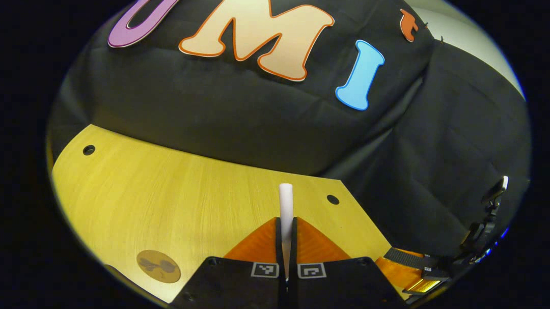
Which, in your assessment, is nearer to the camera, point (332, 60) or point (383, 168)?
point (332, 60)

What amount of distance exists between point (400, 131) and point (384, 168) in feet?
0.737

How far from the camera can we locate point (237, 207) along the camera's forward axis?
16.26 inches

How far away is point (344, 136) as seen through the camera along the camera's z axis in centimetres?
64.6

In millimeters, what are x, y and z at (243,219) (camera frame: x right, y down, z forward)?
(-83, 190, 385)

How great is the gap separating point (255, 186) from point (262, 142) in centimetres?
17.1

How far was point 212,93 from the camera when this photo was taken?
406 mm

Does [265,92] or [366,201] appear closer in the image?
[265,92]

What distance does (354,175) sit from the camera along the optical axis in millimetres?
769

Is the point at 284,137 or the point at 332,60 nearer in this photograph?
the point at 332,60

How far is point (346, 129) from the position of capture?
24.52 inches

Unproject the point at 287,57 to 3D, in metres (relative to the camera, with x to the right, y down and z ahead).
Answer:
(0.029, -0.315, 0.388)

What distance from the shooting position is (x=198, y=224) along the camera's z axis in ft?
1.024

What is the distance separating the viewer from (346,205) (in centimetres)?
58.7

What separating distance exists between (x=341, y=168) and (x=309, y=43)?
0.648 meters

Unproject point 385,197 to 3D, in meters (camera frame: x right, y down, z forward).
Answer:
(0.526, 0.243, 0.633)

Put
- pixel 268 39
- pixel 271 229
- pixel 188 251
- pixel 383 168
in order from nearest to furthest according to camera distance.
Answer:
pixel 271 229 → pixel 188 251 → pixel 268 39 → pixel 383 168

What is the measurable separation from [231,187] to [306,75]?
45.2cm

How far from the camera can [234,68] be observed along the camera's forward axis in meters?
0.375

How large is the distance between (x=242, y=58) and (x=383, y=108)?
24.41 inches

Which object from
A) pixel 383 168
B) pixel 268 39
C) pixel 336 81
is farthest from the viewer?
pixel 383 168

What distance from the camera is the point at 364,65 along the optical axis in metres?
0.439

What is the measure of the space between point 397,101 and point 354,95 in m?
0.296
